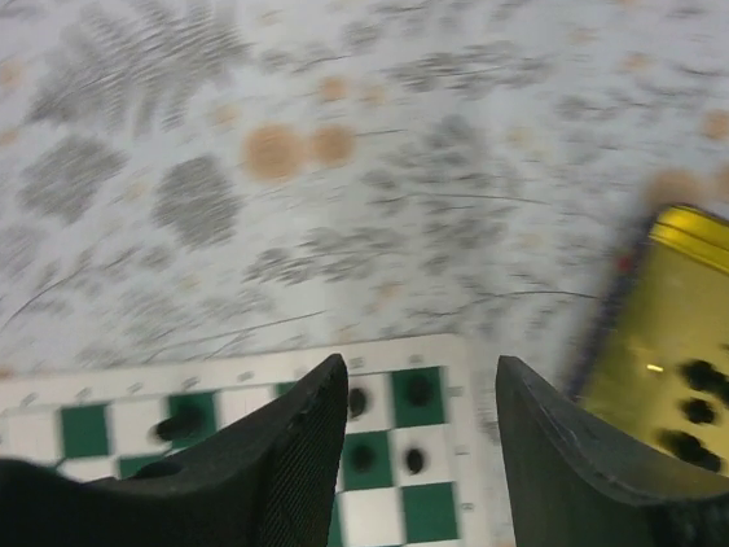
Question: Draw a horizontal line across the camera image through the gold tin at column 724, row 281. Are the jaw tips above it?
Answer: No.

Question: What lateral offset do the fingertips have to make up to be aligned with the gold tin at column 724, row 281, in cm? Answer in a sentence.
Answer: The lateral offset of the gold tin at column 724, row 281 from the gripper fingertips is 18.8 centimeters to the right.

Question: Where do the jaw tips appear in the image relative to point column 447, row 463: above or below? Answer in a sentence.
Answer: In the image, the jaw tips are above point column 447, row 463.

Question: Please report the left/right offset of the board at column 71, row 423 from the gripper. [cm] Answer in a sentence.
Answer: The side-to-side move that centers the gripper on the board at column 71, row 423 is 23.4 centimeters to the left.

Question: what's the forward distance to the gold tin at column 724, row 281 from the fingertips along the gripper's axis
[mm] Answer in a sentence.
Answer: Moving straight along its axis, the tool tip reaches the level of the gold tin at column 724, row 281 after 152 millimeters.

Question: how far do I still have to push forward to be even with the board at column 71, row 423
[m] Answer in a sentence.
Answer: For the fingertips to be even with the board at column 71, row 423, the arm must advance 0.091 meters.

